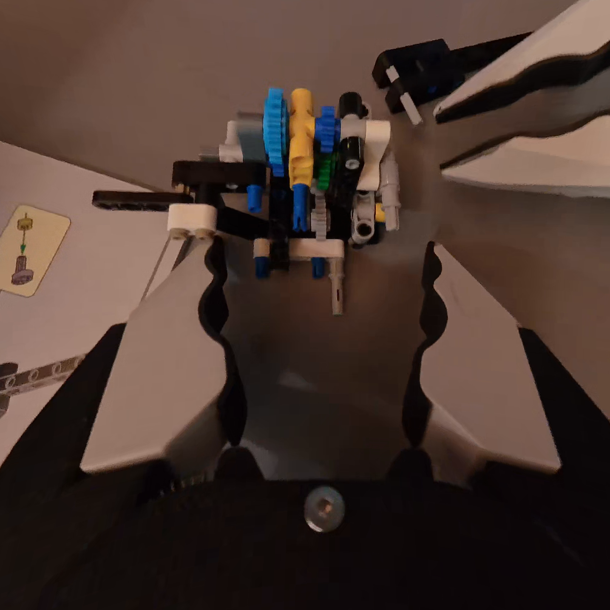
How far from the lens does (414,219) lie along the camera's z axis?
157 mm

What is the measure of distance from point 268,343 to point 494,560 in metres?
0.110

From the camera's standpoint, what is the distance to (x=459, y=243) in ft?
0.511

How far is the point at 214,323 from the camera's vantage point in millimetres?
93

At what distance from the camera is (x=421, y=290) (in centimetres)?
15.2

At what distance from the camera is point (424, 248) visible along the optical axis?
0.155m

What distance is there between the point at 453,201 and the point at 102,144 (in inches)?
6.52

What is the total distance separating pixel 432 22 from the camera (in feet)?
0.563

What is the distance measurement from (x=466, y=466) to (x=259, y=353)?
3.77 inches

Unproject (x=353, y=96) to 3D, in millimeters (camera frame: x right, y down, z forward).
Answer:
(16, -68, 104)

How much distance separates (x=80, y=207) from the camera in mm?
150

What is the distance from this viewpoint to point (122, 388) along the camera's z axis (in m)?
0.078

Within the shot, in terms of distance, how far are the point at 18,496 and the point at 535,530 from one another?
0.259 feet

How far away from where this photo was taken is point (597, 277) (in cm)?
15.5

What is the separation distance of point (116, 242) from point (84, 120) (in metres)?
0.063

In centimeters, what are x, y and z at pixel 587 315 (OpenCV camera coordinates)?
(13.3, 0.4, 15.2)

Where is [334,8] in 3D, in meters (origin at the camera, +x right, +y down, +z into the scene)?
(0.016, -0.162, 0.171)
